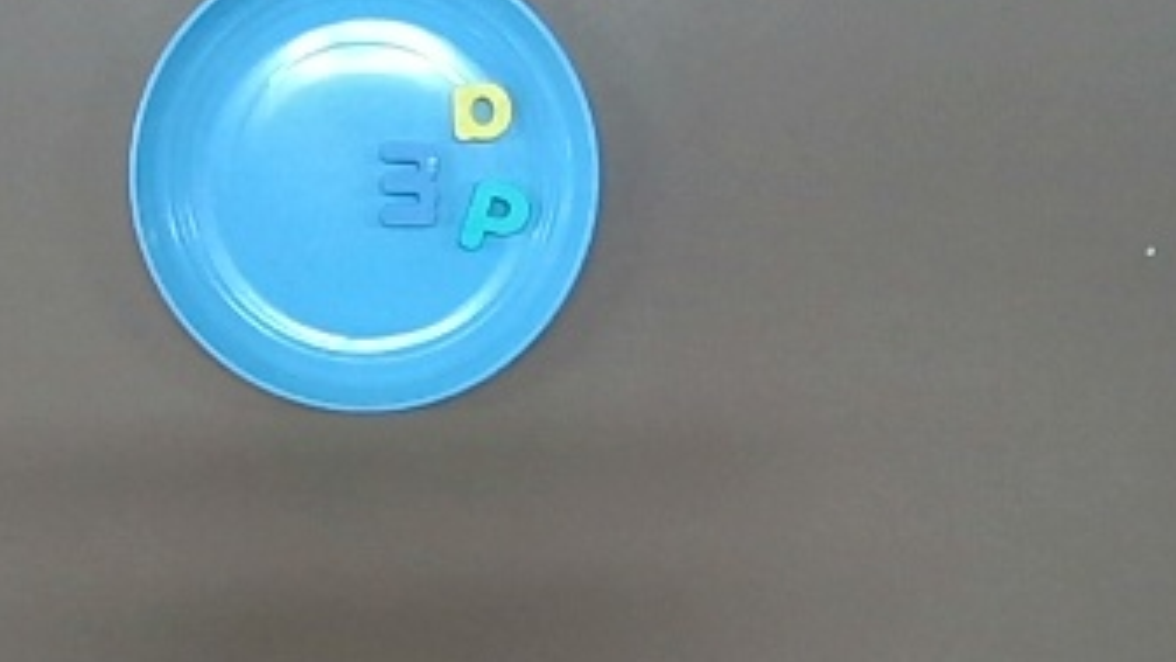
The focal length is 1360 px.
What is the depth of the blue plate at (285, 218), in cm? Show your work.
Real size ≈ 19.7 cm
Opposite edges: (131, 176), (600, 176)
Size in pixels = 600 − 131 = 469 px
Distance = focal length × real size ÷ size in pixels = 1360 × 19.7 ÷ 469 = 57.1 cm
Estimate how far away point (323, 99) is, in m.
0.580
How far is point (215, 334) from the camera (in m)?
0.583
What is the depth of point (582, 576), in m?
0.622
